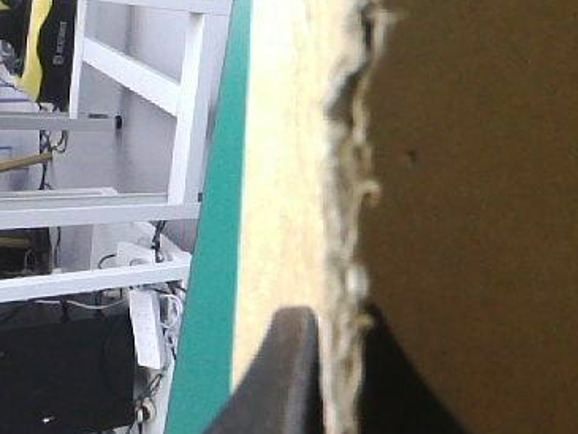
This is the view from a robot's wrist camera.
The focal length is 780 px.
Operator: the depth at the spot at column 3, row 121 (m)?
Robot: ~2.704 m
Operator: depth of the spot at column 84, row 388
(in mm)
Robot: ~2285 mm
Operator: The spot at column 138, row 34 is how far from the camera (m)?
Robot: ~2.619 m
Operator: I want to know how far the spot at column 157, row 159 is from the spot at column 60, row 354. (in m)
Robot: ~0.672 m
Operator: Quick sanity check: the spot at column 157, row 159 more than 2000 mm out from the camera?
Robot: yep
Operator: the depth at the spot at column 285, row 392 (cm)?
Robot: ~9.2 cm
